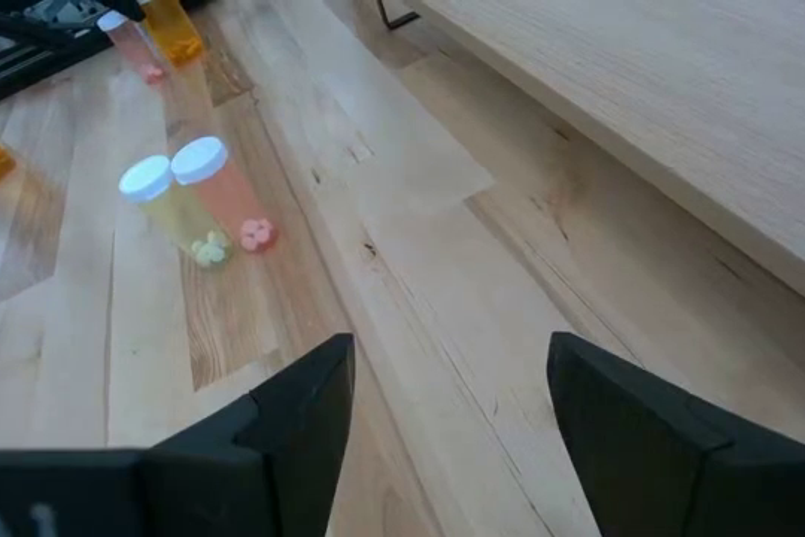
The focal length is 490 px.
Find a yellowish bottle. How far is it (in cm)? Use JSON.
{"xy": [167, 202], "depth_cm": 23.8}
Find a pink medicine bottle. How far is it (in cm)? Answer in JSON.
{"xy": [206, 172], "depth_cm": 22.3}
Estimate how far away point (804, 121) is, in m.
0.160
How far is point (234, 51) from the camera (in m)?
0.464
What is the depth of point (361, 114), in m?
0.328
